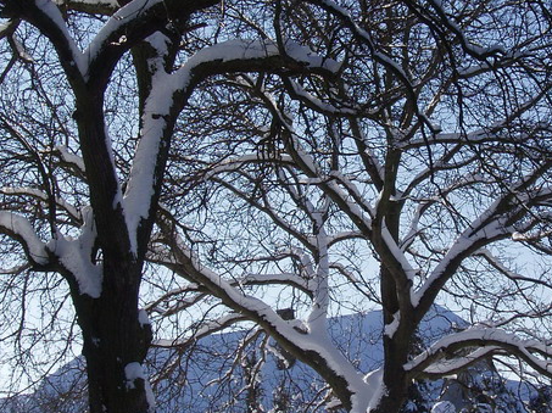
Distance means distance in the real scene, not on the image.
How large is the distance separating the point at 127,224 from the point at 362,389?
1140cm

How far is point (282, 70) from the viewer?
10919mm

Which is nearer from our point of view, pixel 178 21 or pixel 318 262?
pixel 178 21

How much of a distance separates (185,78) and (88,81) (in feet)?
3.81

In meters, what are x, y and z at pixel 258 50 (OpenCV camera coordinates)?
(-0.19, -1.83, 11.07)

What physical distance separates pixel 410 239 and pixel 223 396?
25.7 feet

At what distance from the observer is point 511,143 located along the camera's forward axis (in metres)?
9.71

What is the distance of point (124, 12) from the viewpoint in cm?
1053

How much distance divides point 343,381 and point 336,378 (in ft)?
0.54

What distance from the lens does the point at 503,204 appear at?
682 inches

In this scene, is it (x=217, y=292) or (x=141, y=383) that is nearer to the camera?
(x=141, y=383)

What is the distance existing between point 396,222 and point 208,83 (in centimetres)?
1129

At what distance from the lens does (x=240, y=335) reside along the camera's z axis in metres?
27.1

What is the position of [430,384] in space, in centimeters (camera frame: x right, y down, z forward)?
(670, 770, 3957)

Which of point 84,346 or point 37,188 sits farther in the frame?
point 37,188

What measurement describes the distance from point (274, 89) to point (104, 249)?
2.95 meters

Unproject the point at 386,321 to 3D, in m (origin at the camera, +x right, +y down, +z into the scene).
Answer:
(2.68, 2.77, 22.22)

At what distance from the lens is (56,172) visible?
13.6 metres

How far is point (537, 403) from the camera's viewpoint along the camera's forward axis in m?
24.1

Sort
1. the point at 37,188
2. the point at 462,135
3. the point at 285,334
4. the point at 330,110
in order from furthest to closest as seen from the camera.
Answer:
the point at 285,334
the point at 37,188
the point at 330,110
the point at 462,135

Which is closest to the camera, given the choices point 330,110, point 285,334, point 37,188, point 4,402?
point 330,110

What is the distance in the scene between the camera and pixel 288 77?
1130cm

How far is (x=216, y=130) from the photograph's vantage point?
1294 cm
